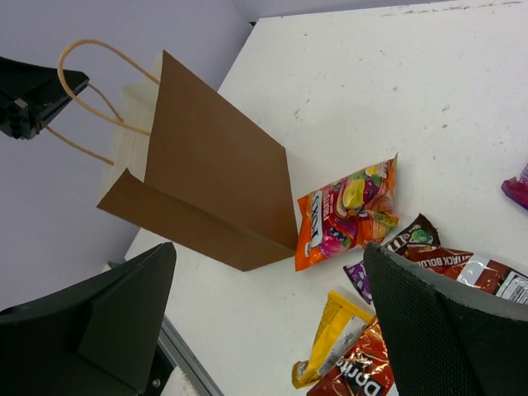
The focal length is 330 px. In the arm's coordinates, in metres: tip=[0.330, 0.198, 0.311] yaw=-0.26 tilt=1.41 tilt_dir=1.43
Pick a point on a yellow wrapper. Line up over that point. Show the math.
Yellow wrapper: pixel (343, 322)
Spot straight below the gripper: (431, 320)
Offset right in the image ~ -0.093 m
Offset up in the image ~ 0.004 m
Image right, in the arm's axes = (cos(yaw), sin(yaw)) = (cos(-0.26), sin(-0.26)) = (0.966, -0.257)
Image up, in the arm's axes = (-sin(yaw), cos(yaw)) = (0.257, 0.966)
Move = offset right * image right + offset up * image up = -0.093 * (0.966, -0.257) + 0.004 * (0.257, 0.966) = (-0.089, 0.028) m
Target = tip + move = (0.330, 0.198) + (-0.089, 0.028) = (0.241, 0.226) m
Distance to move = sqrt((-0.089)**2 + 0.028**2) = 0.093 m
Lined up already (within 0.02 m)? 0.093 >= 0.02, so no
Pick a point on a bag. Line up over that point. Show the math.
Bag: pixel (200, 177)
Spot straight below the gripper: (431, 320)
Offset right in the image ~ -0.178 m
Offset up in the image ~ 0.155 m
Image right, in the arm's axes = (cos(yaw), sin(yaw)) = (cos(-0.26), sin(-0.26)) = (0.966, -0.257)
Image up, in the arm's axes = (-sin(yaw), cos(yaw)) = (0.257, 0.966)
Move = offset right * image right + offset up * image up = -0.178 * (0.966, -0.257) + 0.155 * (0.257, 0.966) = (-0.132, 0.195) m
Target = tip + move = (0.330, 0.198) + (-0.132, 0.195) = (0.198, 0.393) m
Distance to move = sqrt((-0.132)**2 + 0.195**2) = 0.235 m
Lined up already (within 0.02 m)? 0.235 >= 0.02, so no
